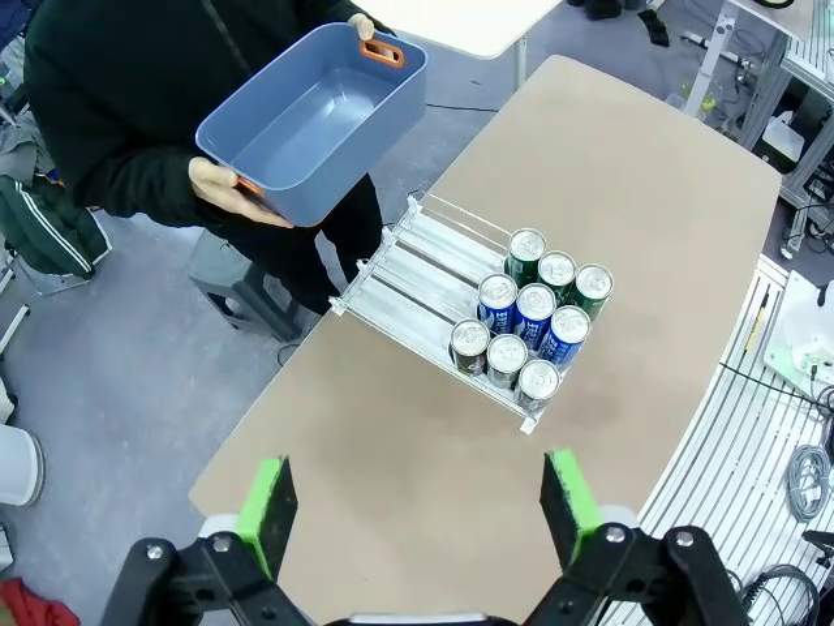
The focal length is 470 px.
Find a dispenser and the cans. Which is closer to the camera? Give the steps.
Dispenser: pixel (411, 277), depth ~ 78.0 cm
Cans: pixel (531, 333), depth ~ 61.3 cm
Comparison: 61.3 < 78.0
Closer to the camera: cans
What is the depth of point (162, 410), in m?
1.722
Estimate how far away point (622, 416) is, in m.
0.658
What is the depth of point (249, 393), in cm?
171.1
